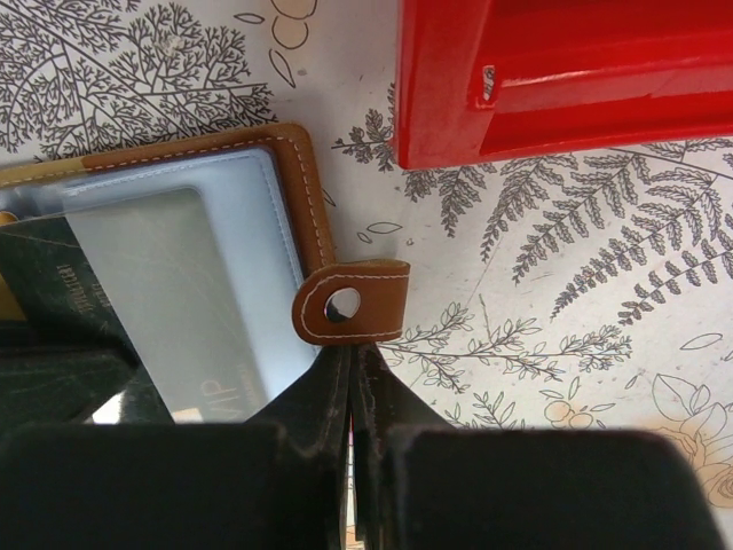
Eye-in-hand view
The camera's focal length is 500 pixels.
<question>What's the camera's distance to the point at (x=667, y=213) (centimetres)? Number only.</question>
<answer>13.7</answer>
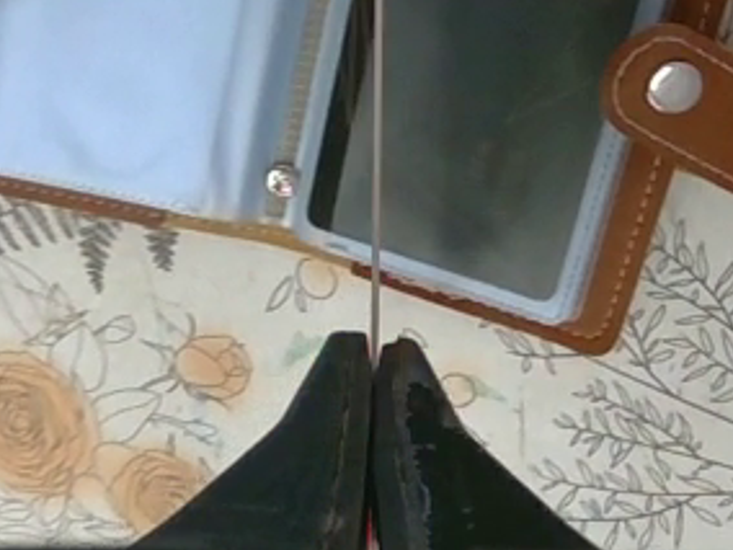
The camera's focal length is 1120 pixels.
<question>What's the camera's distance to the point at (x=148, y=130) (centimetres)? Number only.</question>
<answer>22.8</answer>
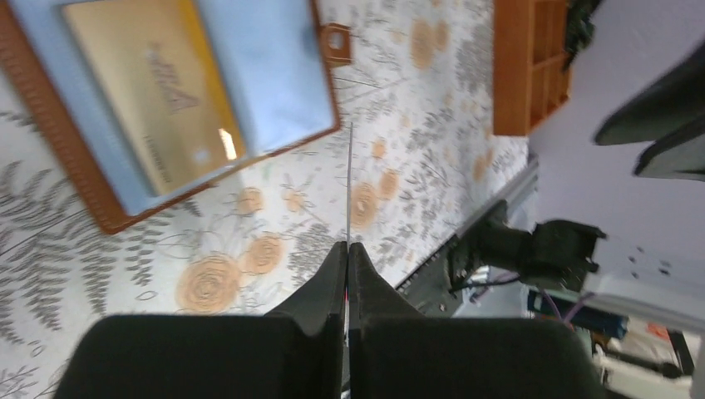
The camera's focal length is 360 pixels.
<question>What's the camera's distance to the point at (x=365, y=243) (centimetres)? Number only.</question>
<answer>32.9</answer>
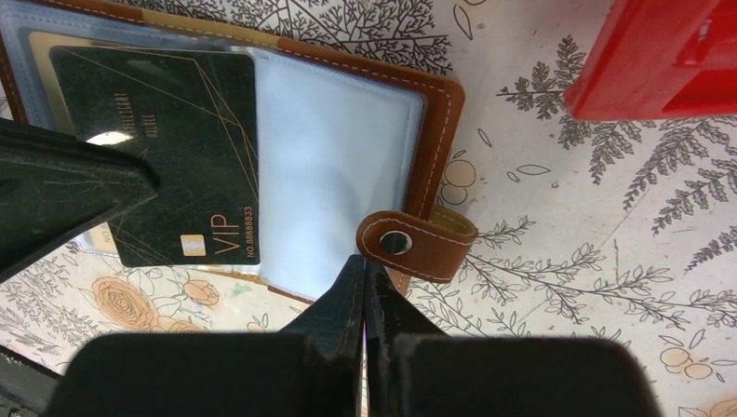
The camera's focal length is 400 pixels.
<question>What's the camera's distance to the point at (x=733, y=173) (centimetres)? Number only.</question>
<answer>11.0</answer>
